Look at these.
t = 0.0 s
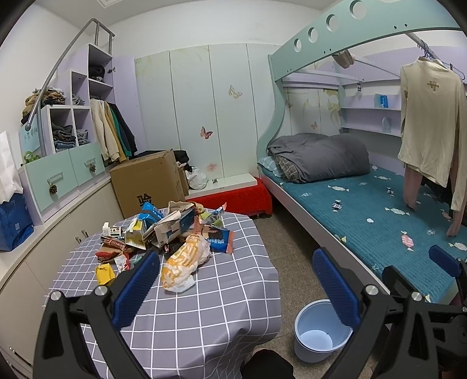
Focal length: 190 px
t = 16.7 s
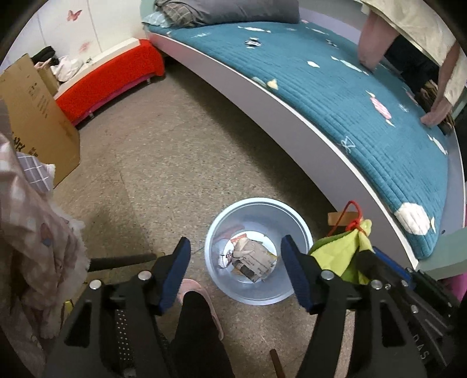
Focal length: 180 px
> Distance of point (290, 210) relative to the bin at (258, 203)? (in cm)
Roughly 7.9 cm in a straight line.
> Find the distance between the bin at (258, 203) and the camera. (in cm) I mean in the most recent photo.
42.9 cm.
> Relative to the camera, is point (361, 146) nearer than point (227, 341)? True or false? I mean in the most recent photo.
true
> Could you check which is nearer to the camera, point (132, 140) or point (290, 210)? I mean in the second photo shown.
Looks like point (290, 210).
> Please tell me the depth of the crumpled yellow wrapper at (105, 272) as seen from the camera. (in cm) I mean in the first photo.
I'd estimate 28.6 cm.
